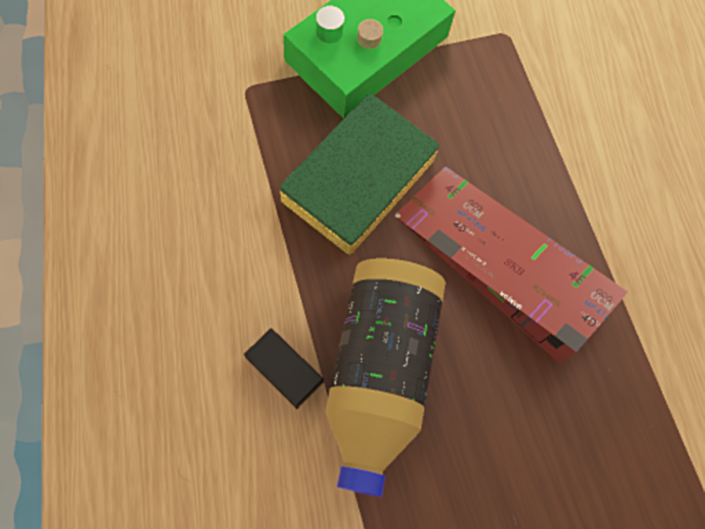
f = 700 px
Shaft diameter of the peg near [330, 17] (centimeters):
2
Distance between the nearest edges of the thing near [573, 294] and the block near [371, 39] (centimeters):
9
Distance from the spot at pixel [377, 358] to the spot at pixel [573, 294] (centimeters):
16
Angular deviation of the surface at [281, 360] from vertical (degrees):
90
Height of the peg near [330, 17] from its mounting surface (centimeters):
2
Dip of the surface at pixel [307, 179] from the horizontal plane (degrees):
0
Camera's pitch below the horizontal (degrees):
70
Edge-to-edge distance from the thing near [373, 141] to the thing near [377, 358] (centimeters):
2
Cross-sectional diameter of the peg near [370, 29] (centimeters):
2
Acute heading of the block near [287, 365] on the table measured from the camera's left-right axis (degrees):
44
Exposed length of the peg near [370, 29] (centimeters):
1
